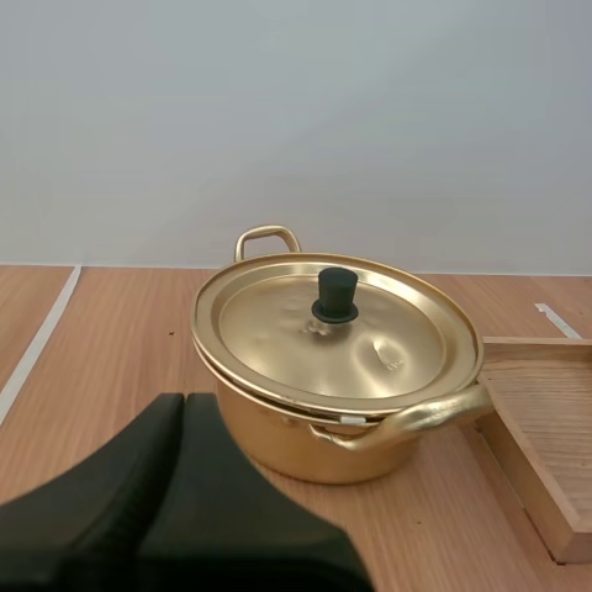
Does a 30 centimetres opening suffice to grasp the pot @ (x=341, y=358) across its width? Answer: Yes
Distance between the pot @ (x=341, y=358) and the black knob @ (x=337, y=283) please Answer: Approx. 4.4 centimetres
